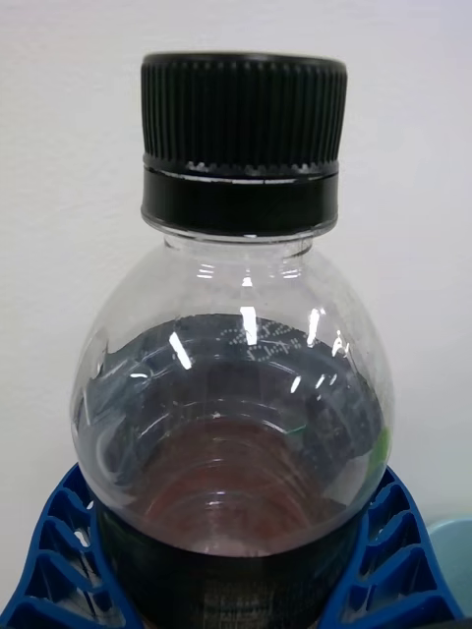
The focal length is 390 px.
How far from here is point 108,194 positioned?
0.651 ft

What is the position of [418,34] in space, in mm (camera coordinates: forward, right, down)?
(203, 98, -150)

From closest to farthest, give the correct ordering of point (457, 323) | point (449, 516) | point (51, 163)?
point (51, 163), point (457, 323), point (449, 516)

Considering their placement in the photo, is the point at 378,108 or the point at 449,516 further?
the point at 449,516

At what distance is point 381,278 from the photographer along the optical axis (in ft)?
0.719

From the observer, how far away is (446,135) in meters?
0.210

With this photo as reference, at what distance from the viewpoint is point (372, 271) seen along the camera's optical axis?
21.8 centimetres

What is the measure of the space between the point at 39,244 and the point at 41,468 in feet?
0.412

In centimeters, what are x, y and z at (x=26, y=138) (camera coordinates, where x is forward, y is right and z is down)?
(19.3, -10.5, -9.0)

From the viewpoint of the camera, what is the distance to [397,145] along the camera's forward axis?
209 millimetres

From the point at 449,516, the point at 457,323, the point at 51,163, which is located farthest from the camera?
the point at 449,516

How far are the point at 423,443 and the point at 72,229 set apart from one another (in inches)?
10.06

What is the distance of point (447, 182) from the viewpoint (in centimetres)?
21.3

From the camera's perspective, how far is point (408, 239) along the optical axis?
21.7 cm

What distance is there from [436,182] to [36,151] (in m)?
0.213

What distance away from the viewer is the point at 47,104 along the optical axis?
0.629ft

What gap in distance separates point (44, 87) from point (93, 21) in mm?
40

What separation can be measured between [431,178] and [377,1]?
3.75 inches

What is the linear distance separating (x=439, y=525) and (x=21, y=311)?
299 mm

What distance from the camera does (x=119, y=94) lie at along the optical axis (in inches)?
7.65

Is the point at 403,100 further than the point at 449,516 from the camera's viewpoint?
No

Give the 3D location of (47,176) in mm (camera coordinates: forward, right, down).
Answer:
(196, -95, -72)
